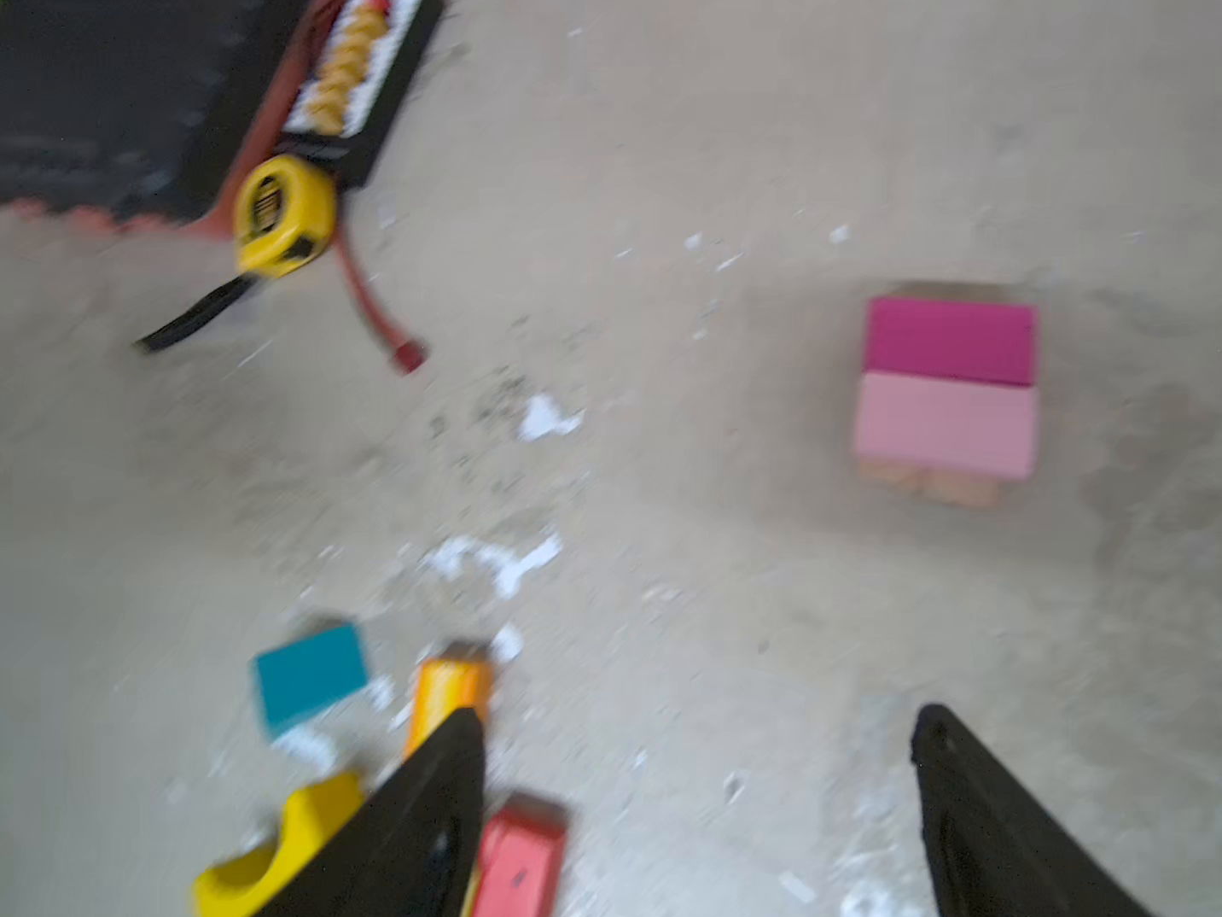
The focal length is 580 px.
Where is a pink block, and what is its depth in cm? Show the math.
Pixel: (932, 423)
Endpoints: (942, 468), (951, 380)
Apparent size = √((951 - 942)² + (468 - 380)²) = 88 px
Real size ≈ 3.1 cm
Depth = focal length × real size / apparent size = 580 × 3.1 / 88 = 20.4 cm
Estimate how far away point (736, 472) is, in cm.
25.3
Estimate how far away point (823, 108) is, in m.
0.293
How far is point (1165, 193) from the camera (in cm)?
24.2
